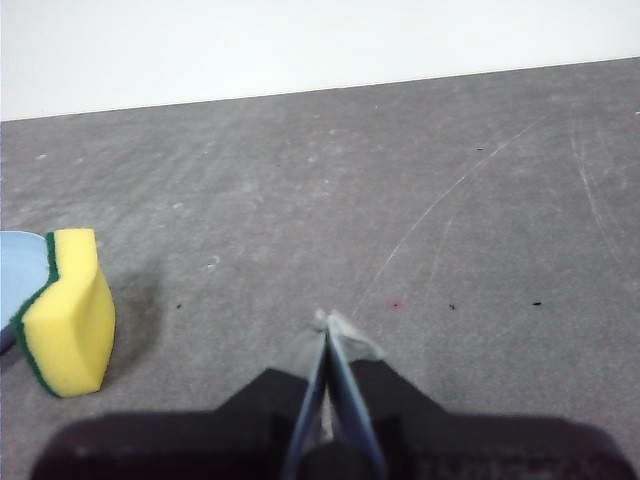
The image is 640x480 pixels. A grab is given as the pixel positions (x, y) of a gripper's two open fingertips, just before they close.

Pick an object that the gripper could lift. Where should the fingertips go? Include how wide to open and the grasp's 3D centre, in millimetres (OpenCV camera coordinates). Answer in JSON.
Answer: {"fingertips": [[0, 355], [136, 315]], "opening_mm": 78, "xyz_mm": [-153, 57, 269]}

